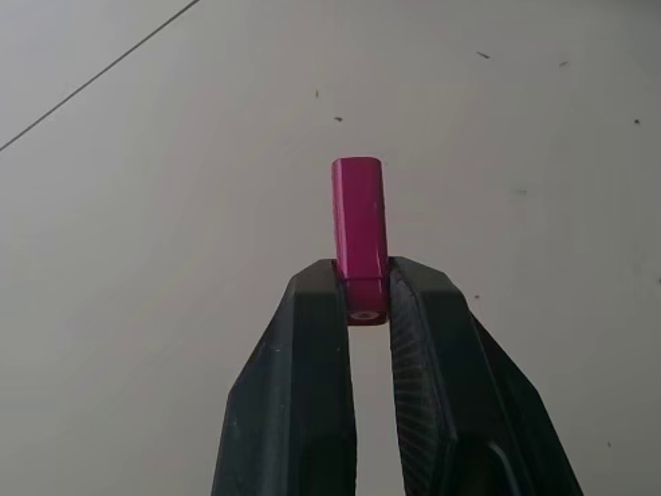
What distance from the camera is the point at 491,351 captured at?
2.84 inches

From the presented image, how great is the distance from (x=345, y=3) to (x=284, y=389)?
23.9 cm

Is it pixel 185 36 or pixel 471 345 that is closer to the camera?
pixel 471 345

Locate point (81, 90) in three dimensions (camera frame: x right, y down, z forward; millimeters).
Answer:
(-104, -66, 214)

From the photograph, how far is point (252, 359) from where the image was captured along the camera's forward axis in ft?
0.240

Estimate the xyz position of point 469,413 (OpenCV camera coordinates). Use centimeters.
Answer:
(1.6, 1.9, 6.2)

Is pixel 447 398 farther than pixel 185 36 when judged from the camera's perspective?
No

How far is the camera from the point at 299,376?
6.5cm

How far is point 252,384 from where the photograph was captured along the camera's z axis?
6.9 centimetres

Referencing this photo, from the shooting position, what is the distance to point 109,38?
0.782 feet

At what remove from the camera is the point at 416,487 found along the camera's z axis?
0.231 ft

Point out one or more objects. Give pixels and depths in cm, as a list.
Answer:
- cap [359,233]: 9.8 cm

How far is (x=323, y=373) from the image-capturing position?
6.5 cm

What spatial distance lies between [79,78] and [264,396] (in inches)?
8.02

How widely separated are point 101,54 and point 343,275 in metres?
0.193

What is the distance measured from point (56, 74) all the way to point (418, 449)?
0.223 m

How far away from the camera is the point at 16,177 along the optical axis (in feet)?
0.596

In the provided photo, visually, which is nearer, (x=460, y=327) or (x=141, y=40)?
(x=460, y=327)
